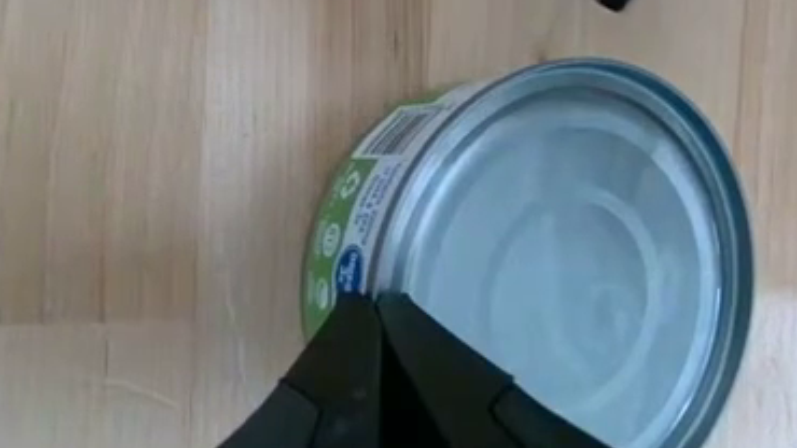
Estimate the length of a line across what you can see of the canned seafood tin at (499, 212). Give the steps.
True size ≈ 8.6 cm
Edges: (351, 155), (751, 309)
Size in the image = √((751 - 351)² + (309 - 155)²) = 429 px
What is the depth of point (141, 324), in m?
0.125
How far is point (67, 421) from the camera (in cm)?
12.2
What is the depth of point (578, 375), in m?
0.130
